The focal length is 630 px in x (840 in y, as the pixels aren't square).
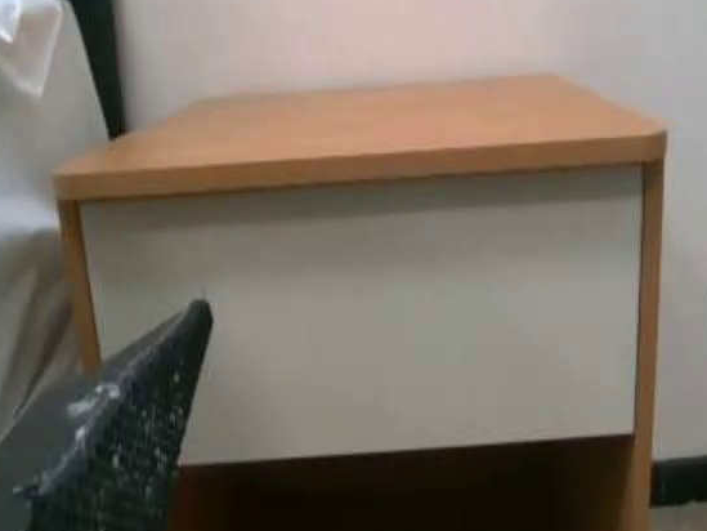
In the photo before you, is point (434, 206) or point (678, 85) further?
point (678, 85)

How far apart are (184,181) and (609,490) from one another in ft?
1.237

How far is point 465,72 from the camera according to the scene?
2.329 ft

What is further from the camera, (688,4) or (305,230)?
(688,4)

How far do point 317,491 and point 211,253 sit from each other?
0.418m

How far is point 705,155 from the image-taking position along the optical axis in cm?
71.6

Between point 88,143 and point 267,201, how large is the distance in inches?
11.03

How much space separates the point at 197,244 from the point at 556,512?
19.35 inches

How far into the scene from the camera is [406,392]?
44.3cm

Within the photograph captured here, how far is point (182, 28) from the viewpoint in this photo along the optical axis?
72.1cm

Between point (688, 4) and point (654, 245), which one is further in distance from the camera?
point (688, 4)

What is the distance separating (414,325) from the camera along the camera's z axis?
1.414 ft

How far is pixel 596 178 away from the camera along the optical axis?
0.397 m

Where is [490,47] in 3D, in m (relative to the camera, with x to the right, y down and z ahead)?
(0.156, -0.186, 0.703)

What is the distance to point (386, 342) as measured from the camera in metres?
0.435

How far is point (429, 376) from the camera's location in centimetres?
43.9

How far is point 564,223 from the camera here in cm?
40.6

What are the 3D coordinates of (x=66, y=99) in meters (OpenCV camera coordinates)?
(-0.247, -0.108, 0.570)

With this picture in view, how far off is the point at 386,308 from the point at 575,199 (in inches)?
5.37

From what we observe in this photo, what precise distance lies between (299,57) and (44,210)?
1.018 feet

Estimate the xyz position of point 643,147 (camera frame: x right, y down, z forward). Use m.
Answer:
(0.183, -0.055, 0.380)
